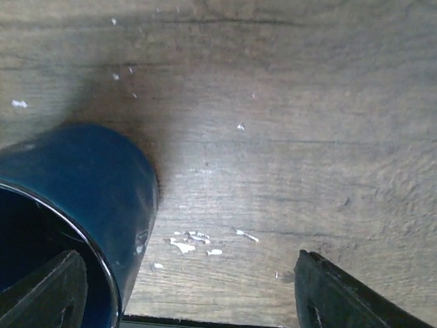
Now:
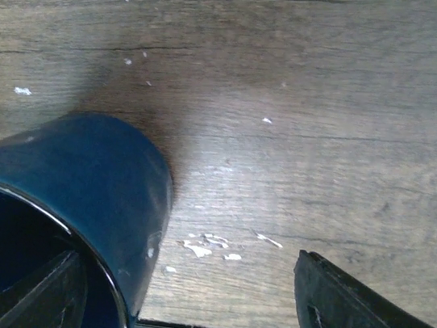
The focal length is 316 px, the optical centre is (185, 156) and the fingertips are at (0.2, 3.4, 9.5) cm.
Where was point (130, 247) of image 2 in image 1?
[121, 243]
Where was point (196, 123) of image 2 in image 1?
[178, 130]
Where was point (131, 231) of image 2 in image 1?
[122, 227]
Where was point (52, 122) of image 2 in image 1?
[47, 131]
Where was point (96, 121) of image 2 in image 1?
[88, 130]
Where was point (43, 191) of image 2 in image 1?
[46, 190]
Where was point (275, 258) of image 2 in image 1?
[253, 252]
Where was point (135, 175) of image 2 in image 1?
[125, 178]
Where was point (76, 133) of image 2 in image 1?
[71, 141]
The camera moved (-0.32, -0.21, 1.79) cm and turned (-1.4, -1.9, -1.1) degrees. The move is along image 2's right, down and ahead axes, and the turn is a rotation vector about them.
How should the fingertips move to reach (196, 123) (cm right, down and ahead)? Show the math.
Same point in image 1: (178, 130)
Lens distortion: small
Without the rotation = (178, 130) rotated by (1.4, 1.9, 1.1) degrees = (189, 122)
Shift in x = 189 - 196 = -7 px, too small to triangulate
Depth ≈ 15.5 cm
Right of the camera = (x - centre x) × depth / focal length = (196 - 185) × 15.5 / 316 = 0.5 cm
Down from the camera = (y - centre y) × depth / focal length = (123 - 156) × 15.5 / 316 = -1.6 cm
From the fingertips = (right, down, depth) - fingertips = (0.5, -1.6, 15.5) - (0.2, 3.4, 9.5) = (0.3, -5.0, 6.0) cm
Between the fingers? no
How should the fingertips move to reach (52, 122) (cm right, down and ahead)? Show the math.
Same point in image 1: (47, 131)
Lens distortion: small
Without the rotation = (47, 131) rotated by (1.4, 1.9, 1.1) degrees = (60, 121)
Shift in x = 60 - 52 = 8 px, too small to triangulate
Depth ≈ 14.4 cm
Right of the camera = (x - centre x) × depth / focal length = (52 - 185) × 14.4 / 316 = -6.1 cm
Down from the camera = (y - centre y) × depth / focal length = (122 - 156) × 14.4 / 316 = -1.5 cm
From the fingertips = (right, down, depth) - fingertips = (-6.1, -1.5, 14.4) - (0.2, 3.4, 9.5) = (-6.3, -4.9, 4.9) cm
Between the fingers? no
